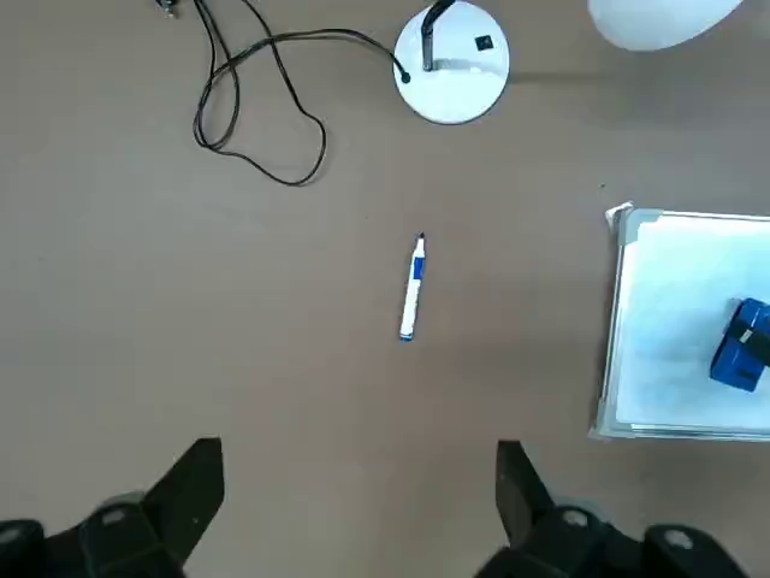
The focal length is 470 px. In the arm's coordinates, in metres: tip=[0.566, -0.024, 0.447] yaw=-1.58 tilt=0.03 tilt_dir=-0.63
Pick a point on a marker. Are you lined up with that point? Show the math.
Marker: at (418, 255)
Where the gripper would land: (380, 299)
Error right in the picture ≈ 0.047 m
Error up in the picture ≈ 0.055 m
Picture right, in the arm's axes = (cos(yaw), sin(yaw)) = (cos(-1.58), sin(-1.58)) = (-0.009, -1.000)
Picture up, in the arm's axes = (-sin(yaw), cos(yaw)) = (1.000, -0.009)
Move = error right × picture right + error up × picture up = 0.047 × (-0.009, -1.000) + 0.055 × (1.000, -0.009) = (0.055, -0.047) m
Goal = tip + move = (0.566, -0.024) + (0.055, -0.047) = (0.621, -0.071) m
Distance to move = √(0.055² + (-0.047)²) = 0.072 m
Lined up (within 0.02 m)? 0.072 ≥ 0.02, so no
